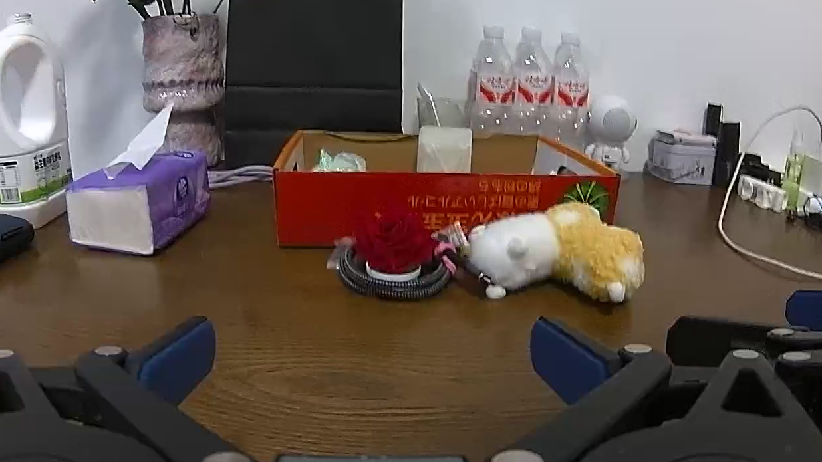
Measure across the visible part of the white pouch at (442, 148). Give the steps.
True size ~ 6.4 cm
Opposite edges: (417, 148), (472, 150)
Size in pixels = sqrt((472 - 417)**2 + (150 - 148)**2) = 55 px
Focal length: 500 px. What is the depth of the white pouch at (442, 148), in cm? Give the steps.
Depth = focal length * true size / size in pixels = 500 * 6.4 / 55 = 58.2 cm
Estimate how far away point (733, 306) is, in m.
0.32
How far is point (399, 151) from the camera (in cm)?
63.7
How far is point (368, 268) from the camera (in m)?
0.37
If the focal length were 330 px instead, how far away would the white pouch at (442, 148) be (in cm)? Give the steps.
Depth = focal length * true size / size in pixels = 330 * 6.4 / 55 = 38.4 cm
